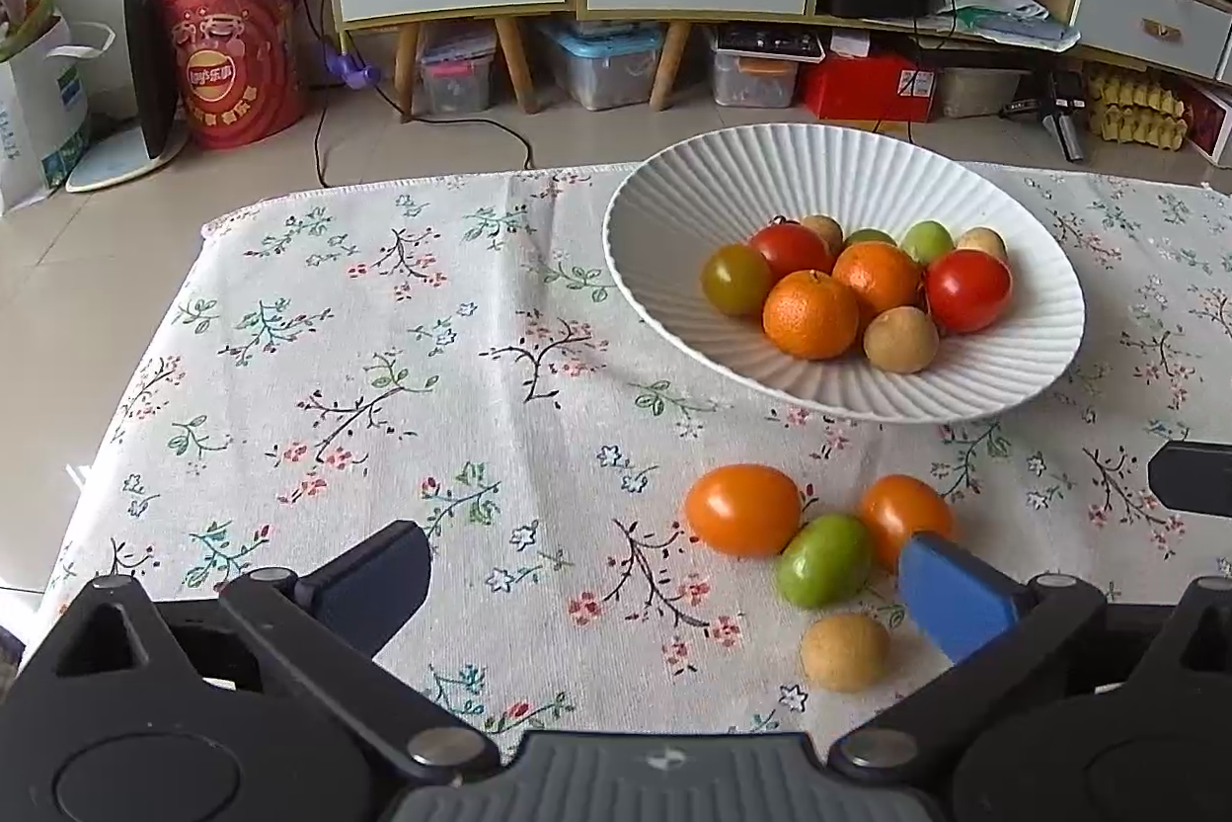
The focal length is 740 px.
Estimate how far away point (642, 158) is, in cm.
109.4
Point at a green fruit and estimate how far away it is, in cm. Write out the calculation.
Position in the image: (826, 562)
Edges: (776, 576), (871, 545)
Apparent span = √((871 - 776)² + (576 - 545)²) = 100 px
Physical span ≈ 3.1 cm
Distance from the camera = focal length × physical span / apparent span = 740 × 3.1 / 100 = 22.9 cm
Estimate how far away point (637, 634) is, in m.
0.216
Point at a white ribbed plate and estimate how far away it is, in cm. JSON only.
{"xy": [706, 193], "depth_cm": 34.4}
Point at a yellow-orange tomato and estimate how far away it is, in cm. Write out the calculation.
Position in the image: (744, 509)
Edges: (684, 510), (801, 510)
Apparent span = 801 - 684 = 117 px
Physical span ≈ 3.7 cm
Distance from the camera = focal length × physical span / apparent span = 740 × 3.7 / 117 = 23.4 cm
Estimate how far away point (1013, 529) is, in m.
0.244
